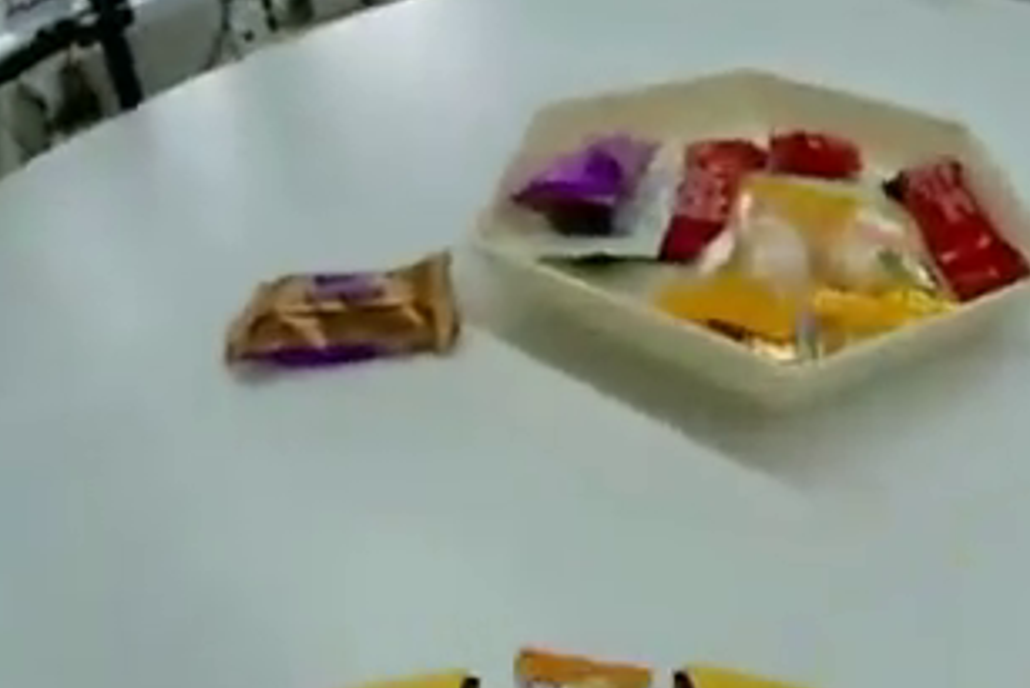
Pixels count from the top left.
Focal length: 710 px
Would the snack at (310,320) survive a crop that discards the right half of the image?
yes
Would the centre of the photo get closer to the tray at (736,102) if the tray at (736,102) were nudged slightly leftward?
yes
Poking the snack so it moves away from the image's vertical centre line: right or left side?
right
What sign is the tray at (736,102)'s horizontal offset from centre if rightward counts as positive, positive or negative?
positive
